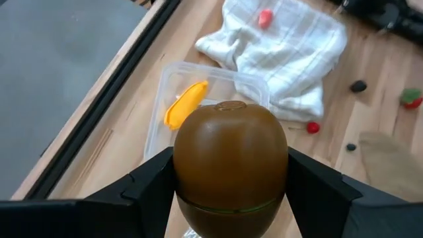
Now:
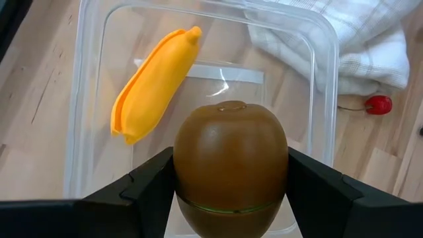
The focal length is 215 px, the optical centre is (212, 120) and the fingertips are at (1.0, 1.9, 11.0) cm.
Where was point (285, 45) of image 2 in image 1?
[253, 91]
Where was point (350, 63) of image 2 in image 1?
[289, 102]
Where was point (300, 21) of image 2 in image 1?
[257, 82]
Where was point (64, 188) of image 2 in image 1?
[144, 156]
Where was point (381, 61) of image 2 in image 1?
[306, 101]
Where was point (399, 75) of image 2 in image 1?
[315, 108]
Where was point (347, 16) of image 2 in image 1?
[285, 78]
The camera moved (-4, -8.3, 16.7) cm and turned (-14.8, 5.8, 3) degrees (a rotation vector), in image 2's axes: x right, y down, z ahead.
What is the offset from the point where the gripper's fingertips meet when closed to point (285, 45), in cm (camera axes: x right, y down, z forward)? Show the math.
Same point in image 1: (253, 91)
Lens distortion: small
Without the rotation = (253, 91) rotated by (14.8, -5.8, -3) degrees = (230, 30)
Disparity in x = 230 - 285 = -55 px
Pixels from centre = 230 - 212 = 18 px
Depth = (focal length * move right - pixels from centre * move ahead) / disparity = (215 * (-4) - 18 * 16.7) / (-55) = (-860 - 300.6) / (-55) = -1160.6 / (-55) = 21.1 cm
Right of the camera = (x - centre x) * depth / focal length = (285 - 212) * 21.1 / 215 = 7.2 cm
Down from the camera = (y - centre y) * depth / focal length = (45 - 120) * 21.1 / 215 = -7.4 cm
From the fingertips = (right, down, depth) - fingertips = (7.2, -7.4, 21.1) - (1.0, 1.9, 11.0) = (6.2, -9.3, 10.1) cm
Is that point where the fingertips would close? no
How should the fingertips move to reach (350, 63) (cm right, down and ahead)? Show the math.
Same point in image 1: (289, 102)
Lens distortion: small
Without the rotation = (289, 102) rotated by (14.8, -5.8, -3) degrees = (266, 41)
Disparity in x = 266 - 350 = -84 px
Pixels from centre = 266 - 212 = 54 px
Depth = (focal length * move right - pixels from centre * move ahead) / disparity = (215 * (-4) - 54 * 16.7) / (-84) = (-860 - 901.8) / (-84) = -1761.8 / (-84) = 21.0 cm
Right of the camera: about 13.6 cm
Down from the camera: about -5.7 cm
From the fingertips = (right, down, depth) - fingertips = (13.6, -5.7, 21.0) - (1.0, 1.9, 11.0) = (12.6, -7.6, 10.0) cm
Is that point where the fingertips would close? no
